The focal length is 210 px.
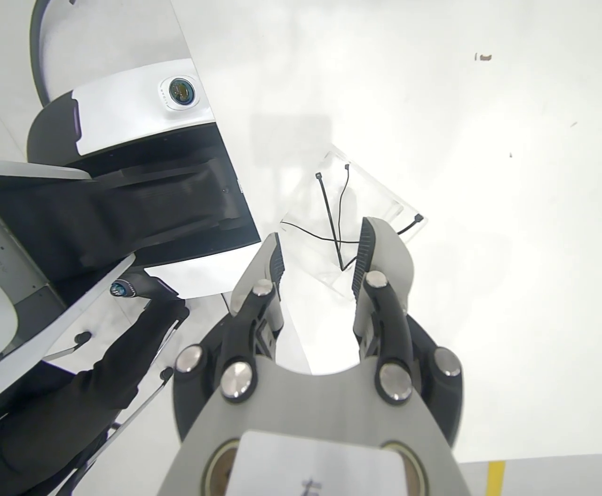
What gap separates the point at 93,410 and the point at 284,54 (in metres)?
0.953

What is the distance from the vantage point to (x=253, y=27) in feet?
0.506

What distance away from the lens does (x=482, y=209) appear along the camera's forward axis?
19.1cm

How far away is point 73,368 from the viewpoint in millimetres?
1221

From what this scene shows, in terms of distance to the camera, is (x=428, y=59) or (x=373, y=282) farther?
(x=428, y=59)

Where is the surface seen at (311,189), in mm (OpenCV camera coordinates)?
(-7, -39, 193)

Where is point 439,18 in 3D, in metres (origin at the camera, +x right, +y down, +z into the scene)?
(0.085, -0.151, 0.148)

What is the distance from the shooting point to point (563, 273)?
0.678 feet

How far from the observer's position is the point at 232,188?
617 millimetres

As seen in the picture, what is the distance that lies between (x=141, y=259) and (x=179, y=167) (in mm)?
278

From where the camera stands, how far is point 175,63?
0.444 m

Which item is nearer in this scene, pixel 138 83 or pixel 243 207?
pixel 138 83

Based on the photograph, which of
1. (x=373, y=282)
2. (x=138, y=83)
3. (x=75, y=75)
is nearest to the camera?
(x=373, y=282)

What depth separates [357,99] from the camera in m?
0.167

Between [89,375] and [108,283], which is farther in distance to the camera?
[89,375]

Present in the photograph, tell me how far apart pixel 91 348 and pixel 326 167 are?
1.764m

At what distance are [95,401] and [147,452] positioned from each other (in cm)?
157.1

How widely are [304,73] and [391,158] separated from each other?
0.097 m

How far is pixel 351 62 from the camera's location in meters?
0.159

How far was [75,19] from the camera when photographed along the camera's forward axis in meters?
0.703

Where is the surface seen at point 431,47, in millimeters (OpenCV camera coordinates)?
(82, -135, 153)

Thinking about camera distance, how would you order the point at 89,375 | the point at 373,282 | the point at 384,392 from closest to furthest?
the point at 384,392 → the point at 373,282 → the point at 89,375

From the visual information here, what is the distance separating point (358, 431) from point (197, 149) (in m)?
0.662
